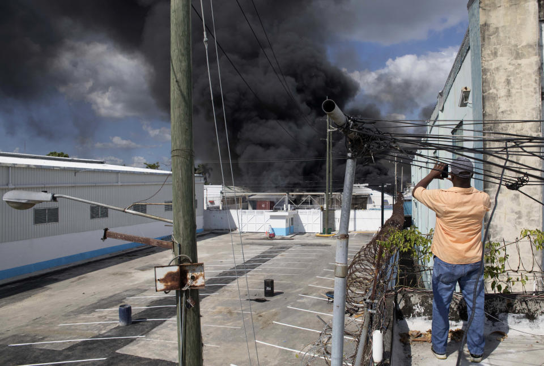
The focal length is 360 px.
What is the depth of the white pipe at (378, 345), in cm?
254.9
